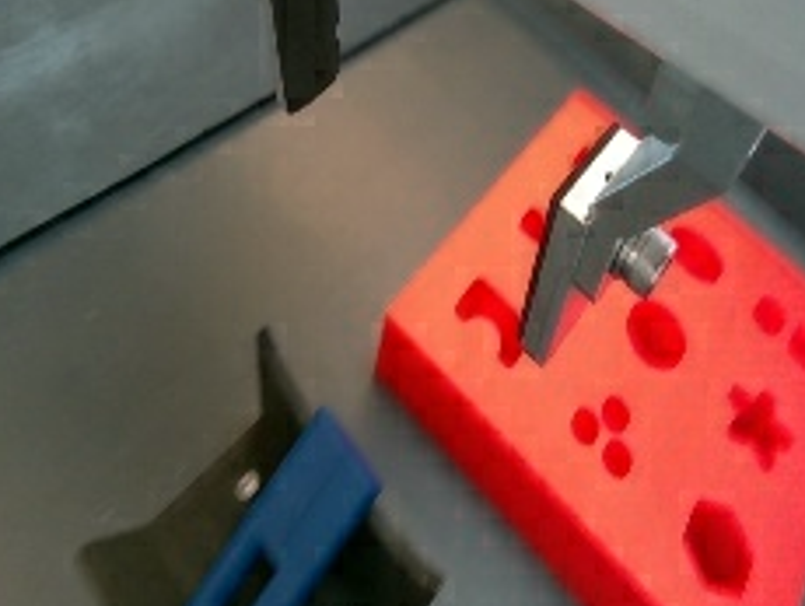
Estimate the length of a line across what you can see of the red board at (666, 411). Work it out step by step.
Physical size: about 24.2 cm
Edges: (540, 555), (795, 267)
Size in pixels = sqrt((795 - 540)^2 + (555 - 267)^2) = 385 px
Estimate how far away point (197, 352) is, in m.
0.332
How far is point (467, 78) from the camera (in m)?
0.489
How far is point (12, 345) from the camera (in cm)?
31.5
